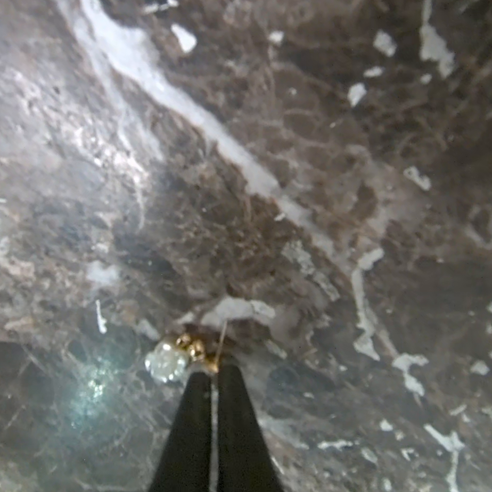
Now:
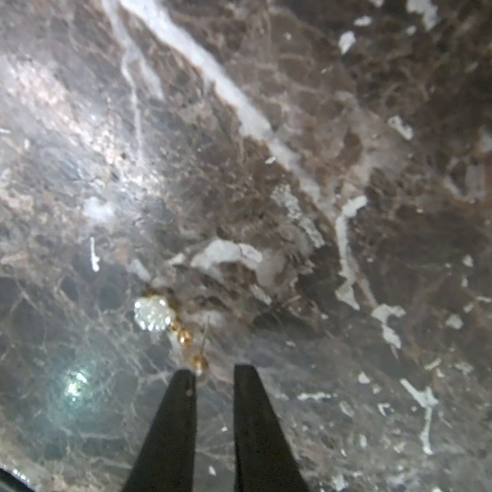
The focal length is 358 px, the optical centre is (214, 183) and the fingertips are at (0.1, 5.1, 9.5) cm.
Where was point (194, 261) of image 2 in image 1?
[204, 319]
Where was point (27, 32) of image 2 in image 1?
[16, 101]
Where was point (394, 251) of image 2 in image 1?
[414, 301]
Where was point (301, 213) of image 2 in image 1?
[314, 268]
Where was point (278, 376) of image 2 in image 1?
[297, 427]
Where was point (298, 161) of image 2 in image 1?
[309, 216]
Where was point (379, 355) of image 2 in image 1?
[401, 403]
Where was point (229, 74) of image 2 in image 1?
[231, 132]
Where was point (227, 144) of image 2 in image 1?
[233, 203]
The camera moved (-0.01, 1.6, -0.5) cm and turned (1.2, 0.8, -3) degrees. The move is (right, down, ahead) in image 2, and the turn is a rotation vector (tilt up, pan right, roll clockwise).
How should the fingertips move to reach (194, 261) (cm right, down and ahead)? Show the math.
Same point in image 1: (204, 319)
Lens distortion: small
Without the rotation = (204, 319) rotated by (-1.2, -0.8, 3) degrees = (192, 327)
Parallax in y = 327 - 261 = 66 px
Pixels from centre = 327 - 183 = 144 px
Depth = (focal length * move down - pixels from centre * move ahead) / parallax = (358 * 1.6 - 144 * (-0.5)) / 66 = (572.8 - (-72)) / 66 = 644.8 / 66 = 9.8 cm
Right of the camera = (x - centre x) * depth / focal length = (194 - 214) * 9.8 / 358 = -0.5 cm
Down from the camera = (y - centre y) * depth / focal length = (261 - 183) * 9.8 / 358 = 2.1 cm
Offset = (right, down, depth) - fingertips = (-0.5, 2.1, 9.8) - (0.1, 5.1, 9.5) = (-0.6, -3.0, 0.3) cm
Would the fingertips close on that exact spot? no
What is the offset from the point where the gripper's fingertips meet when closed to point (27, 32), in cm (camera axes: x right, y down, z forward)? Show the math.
Same point in image 1: (16, 101)
Lens distortion: small, but non-square pixels can throw off triangulation
Depth by eye: about 8.8 cm
Right of the camera: about -4.6 cm
Down from the camera: about -3.5 cm
Offset = (right, down, depth) - fingertips = (-4.6, -3.5, 8.8) - (0.1, 5.1, 9.5) = (-4.7, -8.6, -0.7) cm
Would the fingertips close on that exact spot? no
